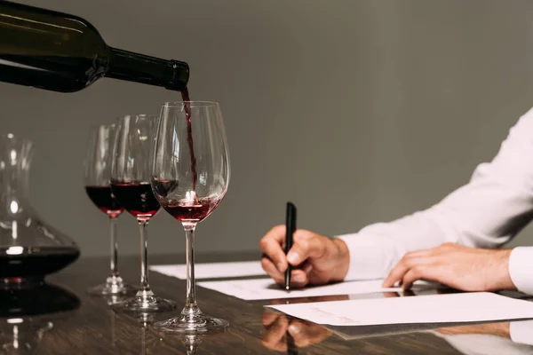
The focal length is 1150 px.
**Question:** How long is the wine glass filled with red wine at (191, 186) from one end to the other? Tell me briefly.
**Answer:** Estimated 0.8 feet.

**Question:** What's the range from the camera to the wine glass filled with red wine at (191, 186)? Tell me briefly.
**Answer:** The wine glass filled with red wine at (191, 186) sits about 3.9 feet away.

